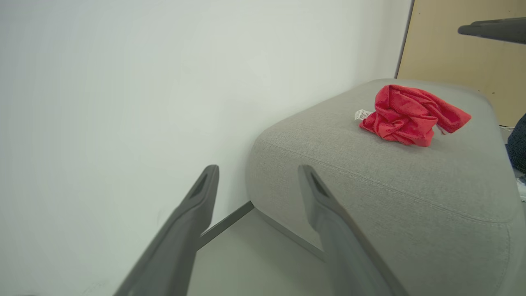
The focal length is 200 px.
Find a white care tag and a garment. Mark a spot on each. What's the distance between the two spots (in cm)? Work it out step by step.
White care tag: at (360, 115), depth ≈ 49.4 cm
Garment: at (411, 109), depth ≈ 38.7 cm
Difference across the image ≈ 5.1 cm
Depth difference = 49.4 − 38.7 = 10.7 cm
Distance = √(difference across the image² + depth difference²) = √(5.1² + 10.7²) = 11.9 cm
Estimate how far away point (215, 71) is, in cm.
47.8
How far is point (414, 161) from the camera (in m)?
0.364
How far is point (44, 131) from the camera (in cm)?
29.7
